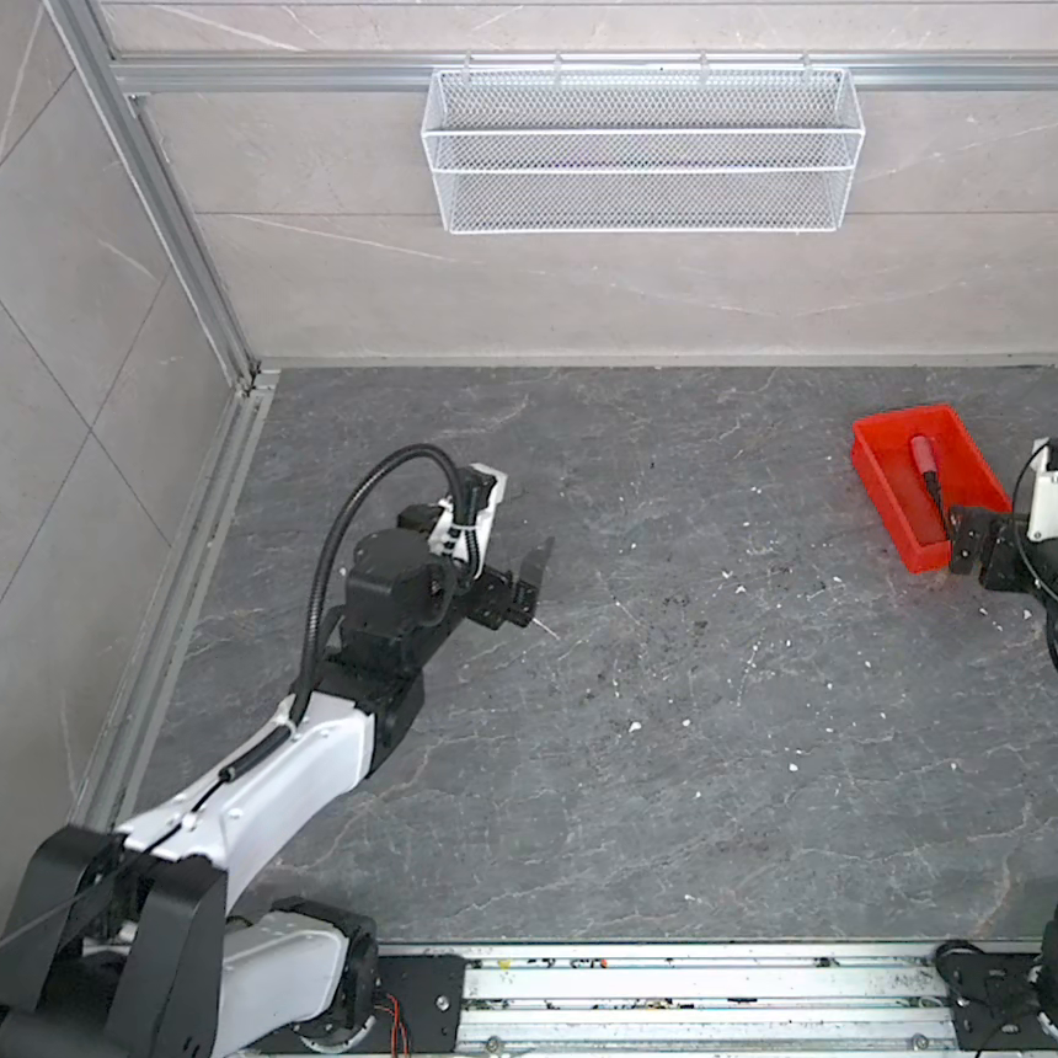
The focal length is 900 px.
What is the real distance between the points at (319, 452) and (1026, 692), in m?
0.871
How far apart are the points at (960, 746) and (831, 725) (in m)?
0.128
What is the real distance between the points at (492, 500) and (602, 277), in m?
0.495
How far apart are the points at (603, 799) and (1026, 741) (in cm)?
42.7
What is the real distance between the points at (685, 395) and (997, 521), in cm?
49.8
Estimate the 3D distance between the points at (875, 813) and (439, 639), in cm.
45.3
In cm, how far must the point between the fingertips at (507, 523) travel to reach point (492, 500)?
11.3
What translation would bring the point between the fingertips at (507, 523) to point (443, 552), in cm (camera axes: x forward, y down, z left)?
-12.8, 1.2, 3.5
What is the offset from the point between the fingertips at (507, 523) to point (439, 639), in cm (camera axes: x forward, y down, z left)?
-14.1, 8.0, 3.5
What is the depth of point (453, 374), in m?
1.227
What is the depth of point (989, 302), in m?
1.206
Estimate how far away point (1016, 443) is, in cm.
115.7
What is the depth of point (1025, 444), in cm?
115.4
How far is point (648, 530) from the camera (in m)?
1.056
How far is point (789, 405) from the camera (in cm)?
119.3
